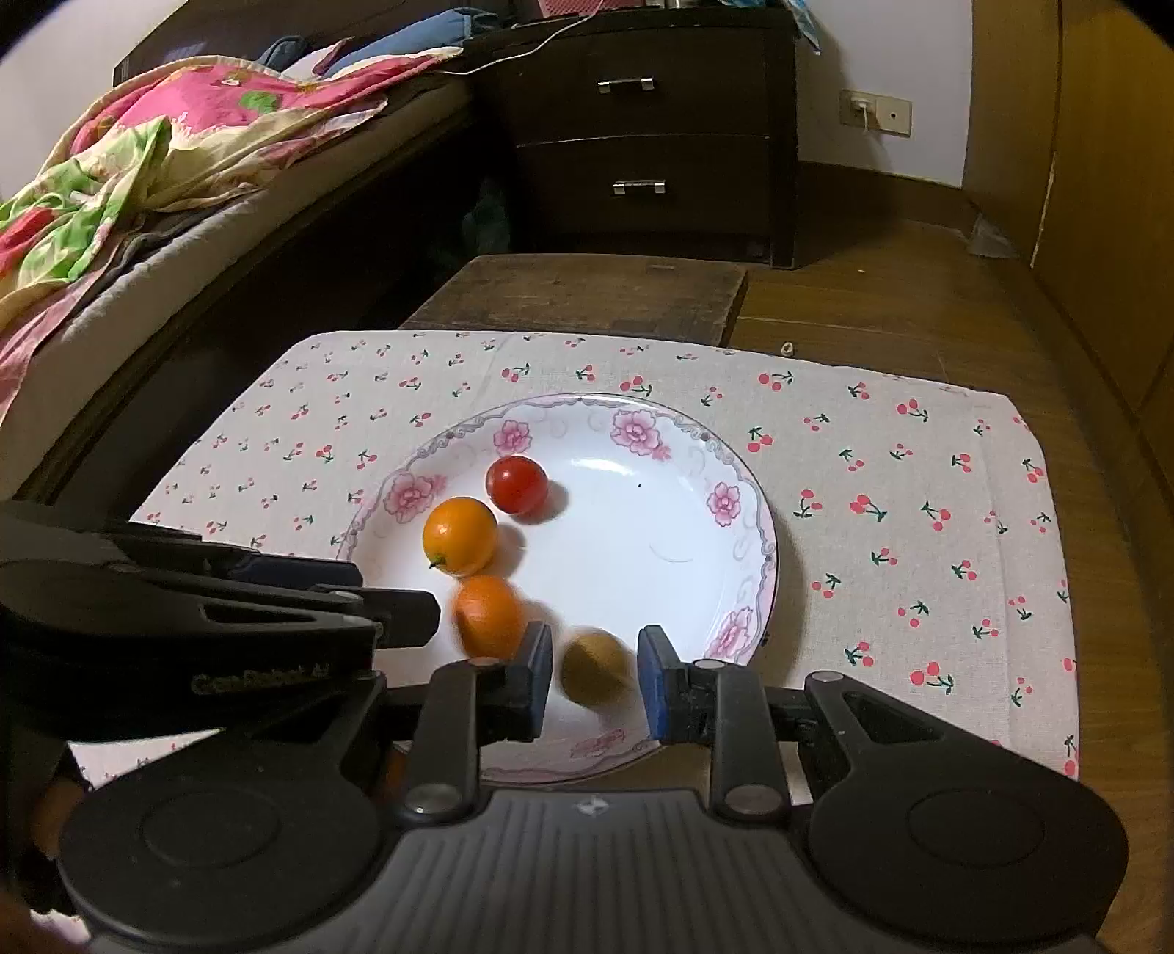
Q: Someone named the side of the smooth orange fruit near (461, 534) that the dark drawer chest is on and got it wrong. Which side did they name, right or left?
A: left
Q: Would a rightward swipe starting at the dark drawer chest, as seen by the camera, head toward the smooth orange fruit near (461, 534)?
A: no
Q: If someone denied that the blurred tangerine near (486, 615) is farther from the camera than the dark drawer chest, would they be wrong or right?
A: right
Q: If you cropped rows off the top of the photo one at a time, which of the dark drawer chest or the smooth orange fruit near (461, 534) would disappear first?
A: the dark drawer chest
